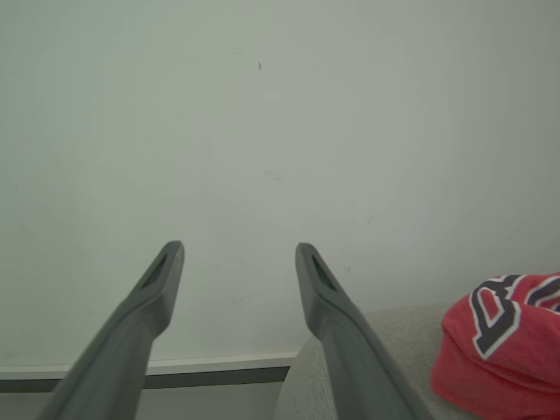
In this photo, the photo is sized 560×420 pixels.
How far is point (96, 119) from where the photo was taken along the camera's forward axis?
0.401 metres

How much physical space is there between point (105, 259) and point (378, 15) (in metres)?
0.564

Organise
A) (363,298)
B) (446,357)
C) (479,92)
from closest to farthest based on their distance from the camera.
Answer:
(446,357) → (479,92) → (363,298)

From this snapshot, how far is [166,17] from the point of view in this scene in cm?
38.3

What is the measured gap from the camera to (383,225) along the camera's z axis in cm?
52.3

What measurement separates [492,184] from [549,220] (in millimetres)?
152

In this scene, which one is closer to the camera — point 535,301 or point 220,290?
point 535,301

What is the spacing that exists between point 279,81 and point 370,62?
13.1 centimetres

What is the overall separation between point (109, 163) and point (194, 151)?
13.5 cm

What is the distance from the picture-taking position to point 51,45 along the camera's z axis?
36.6 centimetres

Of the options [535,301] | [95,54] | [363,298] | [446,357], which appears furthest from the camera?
[363,298]

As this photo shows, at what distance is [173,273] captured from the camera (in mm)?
90

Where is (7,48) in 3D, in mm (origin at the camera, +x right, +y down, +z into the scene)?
(-378, -228, 357)

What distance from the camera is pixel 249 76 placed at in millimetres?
420

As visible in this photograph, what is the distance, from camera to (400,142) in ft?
1.584

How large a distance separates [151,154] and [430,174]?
449 mm

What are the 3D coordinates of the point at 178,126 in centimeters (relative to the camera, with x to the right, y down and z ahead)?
(-15.4, -12.6, 42.3)

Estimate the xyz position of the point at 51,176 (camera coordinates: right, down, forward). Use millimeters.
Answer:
(-360, -55, 411)

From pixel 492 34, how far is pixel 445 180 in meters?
0.214

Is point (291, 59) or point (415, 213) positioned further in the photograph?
point (415, 213)

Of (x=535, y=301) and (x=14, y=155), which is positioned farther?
(x=14, y=155)

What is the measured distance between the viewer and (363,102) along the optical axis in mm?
456

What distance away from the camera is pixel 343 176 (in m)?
0.485
